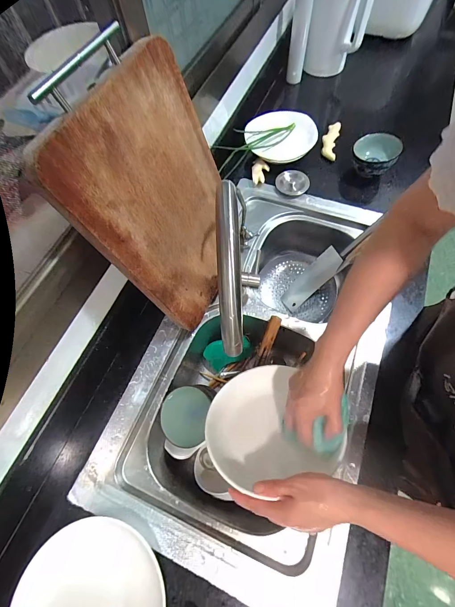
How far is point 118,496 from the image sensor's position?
0.465m

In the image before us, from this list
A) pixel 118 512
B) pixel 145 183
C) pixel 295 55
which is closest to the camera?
pixel 145 183

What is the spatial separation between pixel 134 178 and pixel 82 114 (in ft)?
0.291

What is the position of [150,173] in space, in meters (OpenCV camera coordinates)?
(-0.108, -0.181, 0.387)

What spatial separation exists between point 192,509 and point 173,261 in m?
0.424

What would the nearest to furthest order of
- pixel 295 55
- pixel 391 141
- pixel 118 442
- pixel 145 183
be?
pixel 145 183 < pixel 118 442 < pixel 391 141 < pixel 295 55

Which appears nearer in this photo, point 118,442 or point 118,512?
point 118,512

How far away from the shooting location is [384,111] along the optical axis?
1.231 meters

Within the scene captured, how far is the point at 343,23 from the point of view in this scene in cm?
77.6

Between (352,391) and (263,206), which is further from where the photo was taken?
(263,206)

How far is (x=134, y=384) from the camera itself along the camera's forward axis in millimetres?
537

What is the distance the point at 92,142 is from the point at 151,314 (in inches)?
14.79

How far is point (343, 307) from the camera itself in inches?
15.78

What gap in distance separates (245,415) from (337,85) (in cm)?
113.4

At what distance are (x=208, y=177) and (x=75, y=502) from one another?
597 mm

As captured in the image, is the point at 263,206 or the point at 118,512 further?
the point at 263,206

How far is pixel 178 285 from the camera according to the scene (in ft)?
1.630

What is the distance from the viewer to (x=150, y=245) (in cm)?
41.6

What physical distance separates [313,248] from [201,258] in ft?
1.421

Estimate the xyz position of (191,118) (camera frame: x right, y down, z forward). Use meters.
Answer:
(-0.055, -0.283, 0.426)

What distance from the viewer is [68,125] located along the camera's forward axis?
283 millimetres

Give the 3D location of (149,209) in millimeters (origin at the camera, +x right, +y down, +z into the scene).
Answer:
(-112, -135, 399)

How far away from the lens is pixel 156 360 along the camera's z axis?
1.838 ft
